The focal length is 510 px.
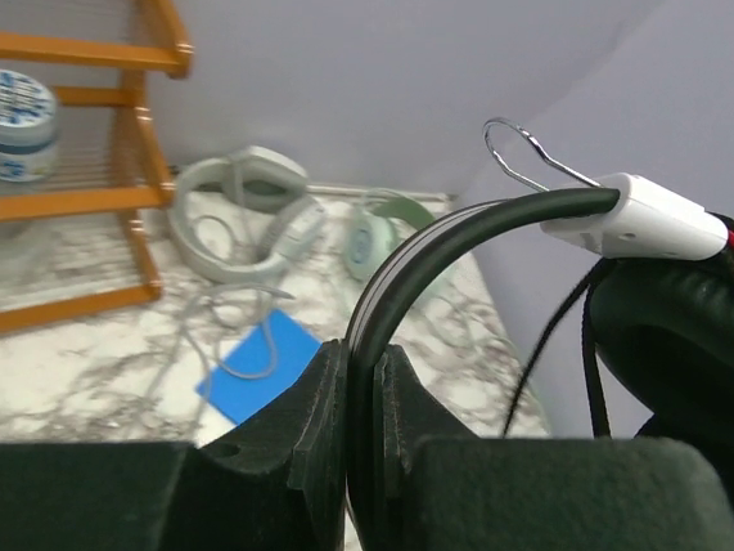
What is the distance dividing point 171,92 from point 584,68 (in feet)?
2.019

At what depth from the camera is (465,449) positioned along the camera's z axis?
0.033 meters

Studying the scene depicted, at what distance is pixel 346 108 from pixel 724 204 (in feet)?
1.732

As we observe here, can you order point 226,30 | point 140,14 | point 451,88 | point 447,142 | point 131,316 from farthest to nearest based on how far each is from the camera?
point 447,142, point 451,88, point 131,316, point 226,30, point 140,14

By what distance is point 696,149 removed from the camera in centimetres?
67.8

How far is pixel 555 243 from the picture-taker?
865 mm

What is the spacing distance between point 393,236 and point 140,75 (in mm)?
380

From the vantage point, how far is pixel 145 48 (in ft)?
1.362

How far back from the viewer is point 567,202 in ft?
0.436

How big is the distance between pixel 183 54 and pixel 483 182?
2.280ft

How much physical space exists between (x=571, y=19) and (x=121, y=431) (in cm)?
76.0

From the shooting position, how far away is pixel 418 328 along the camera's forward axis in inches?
31.98

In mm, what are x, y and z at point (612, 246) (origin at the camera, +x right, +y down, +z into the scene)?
(72, -9, 145)

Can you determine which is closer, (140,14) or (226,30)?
(140,14)

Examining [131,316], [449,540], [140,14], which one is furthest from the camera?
[131,316]

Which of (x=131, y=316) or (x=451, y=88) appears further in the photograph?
(x=451, y=88)

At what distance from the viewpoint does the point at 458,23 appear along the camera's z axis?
2.068 feet

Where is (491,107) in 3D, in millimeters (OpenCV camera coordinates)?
(202, -270, 810)

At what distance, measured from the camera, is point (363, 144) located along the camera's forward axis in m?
0.797

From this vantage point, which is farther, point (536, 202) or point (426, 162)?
point (426, 162)

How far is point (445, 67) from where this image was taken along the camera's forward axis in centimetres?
69.4

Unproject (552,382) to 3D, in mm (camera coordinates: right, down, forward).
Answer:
(328, 190, 870)

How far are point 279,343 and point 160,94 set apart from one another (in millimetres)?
331
